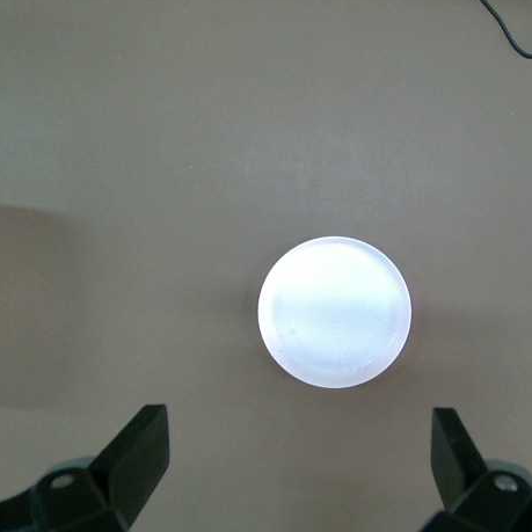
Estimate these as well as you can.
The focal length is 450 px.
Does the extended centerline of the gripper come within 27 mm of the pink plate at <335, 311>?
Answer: no
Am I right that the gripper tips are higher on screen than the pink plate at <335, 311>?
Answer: no
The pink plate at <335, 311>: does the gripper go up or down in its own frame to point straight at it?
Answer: down
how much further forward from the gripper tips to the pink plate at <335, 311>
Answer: 15 in
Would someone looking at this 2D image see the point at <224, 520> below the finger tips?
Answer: yes
